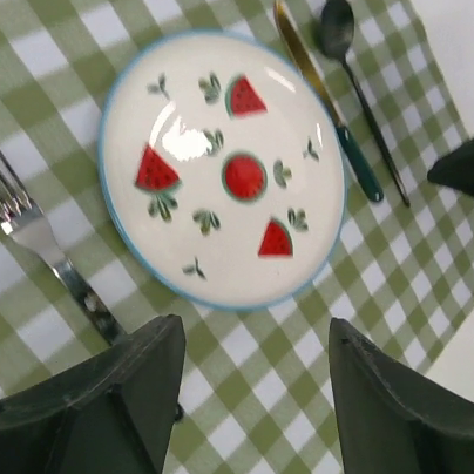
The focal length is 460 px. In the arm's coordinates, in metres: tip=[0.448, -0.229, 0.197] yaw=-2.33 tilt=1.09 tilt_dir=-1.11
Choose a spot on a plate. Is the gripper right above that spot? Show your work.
Plate: pixel (223, 174)
Where the gripper would land: (115, 317)
Gap right in the image ≈ 0.076 m
Gap up in the image ≈ 0.108 m
Image right, in the arm's axes = (cos(yaw), sin(yaw)) = (cos(-2.33), sin(-2.33)) = (-0.688, -0.725)
Image up, in the arm's axes = (-sin(yaw), cos(yaw)) = (0.725, -0.688)
Move = gap right · image right + gap up · image up = 0.076 · (-0.688, -0.725) + 0.108 · (0.725, -0.688) = (0.026, -0.129) m
Target = tip + move = (0.448, -0.229) + (0.026, -0.129) = (0.474, -0.358) m
Length of the move = √(0.026² + (-0.129)²) = 0.132 m
Lined up (within 0.02 m)? 0.132 ≥ 0.02, so no
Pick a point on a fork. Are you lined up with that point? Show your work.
Fork: pixel (22, 221)
Where the gripper would land: (115, 317)
Gap right in the image ≈ -0.056 m
Gap up in the image ≈ 0.058 m
Image right, in the arm's axes = (cos(yaw), sin(yaw)) = (cos(-2.33), sin(-2.33)) = (-0.688, -0.725)
Image up, in the arm's axes = (-sin(yaw), cos(yaw)) = (0.725, -0.688)
Move = gap right · image right + gap up · image up = -0.056 · (-0.688, -0.725) + 0.058 · (0.725, -0.688) = (0.081, 0.001) m
Target = tip + move = (0.448, -0.229) + (0.081, 0.001) = (0.529, -0.228) m
Length of the move = √(0.081² + 0.001²) = 0.081 m
Lined up (within 0.02 m)? 0.081 ≥ 0.02, so no
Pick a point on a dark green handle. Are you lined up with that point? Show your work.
Dark green handle: pixel (364, 174)
Where the gripper would land: (115, 317)
Gap right in the image ≈ 0.221 m
Gap up in the image ≈ 0.133 m
Image right, in the arm's axes = (cos(yaw), sin(yaw)) = (cos(-2.33), sin(-2.33)) = (-0.688, -0.725)
Image up, in the arm's axes = (-sin(yaw), cos(yaw)) = (0.725, -0.688)
Move = gap right · image right + gap up · image up = 0.221 · (-0.688, -0.725) + 0.133 · (0.725, -0.688) = (-0.056, -0.252) m
Target = tip + move = (0.448, -0.229) + (-0.056, -0.252) = (0.392, -0.481) m
Length of the move = √((-0.056)² + (-0.252)²) = 0.258 m
Lined up (within 0.02 m)? 0.258 ≥ 0.02, so no
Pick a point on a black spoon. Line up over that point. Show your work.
Black spoon: pixel (336, 31)
Where the gripper would land: (115, 317)
Gap right in the image ≈ 0.181 m
Gap up in the image ≈ 0.256 m
Image right, in the arm's axes = (cos(yaw), sin(yaw)) = (cos(-2.33), sin(-2.33)) = (-0.688, -0.725)
Image up, in the arm's axes = (-sin(yaw), cos(yaw)) = (0.725, -0.688)
Move = gap right · image right + gap up · image up = 0.181 · (-0.688, -0.725) + 0.256 · (0.725, -0.688) = (0.061, -0.307) m
Target = tip + move = (0.448, -0.229) + (0.061, -0.307) = (0.509, -0.536) m
Length of the move = √(0.061² + (-0.307)²) = 0.313 m
Lined up already (within 0.02 m)? 0.313 ≥ 0.02, so no
